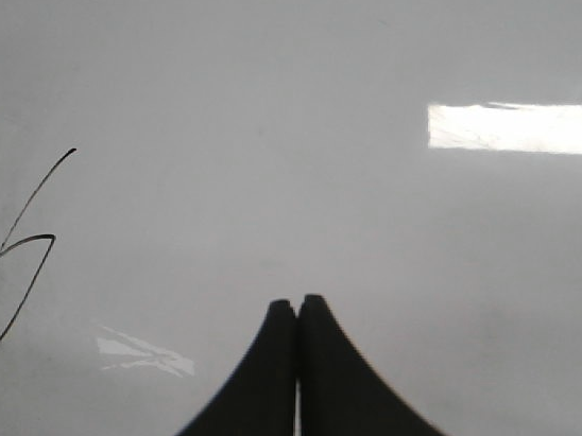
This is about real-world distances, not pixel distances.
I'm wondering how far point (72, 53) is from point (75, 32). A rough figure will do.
2 cm.
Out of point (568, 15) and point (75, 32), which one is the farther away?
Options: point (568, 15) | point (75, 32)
point (75, 32)
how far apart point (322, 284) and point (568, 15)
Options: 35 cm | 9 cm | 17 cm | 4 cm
17 cm
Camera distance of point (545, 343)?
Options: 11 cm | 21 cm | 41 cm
21 cm
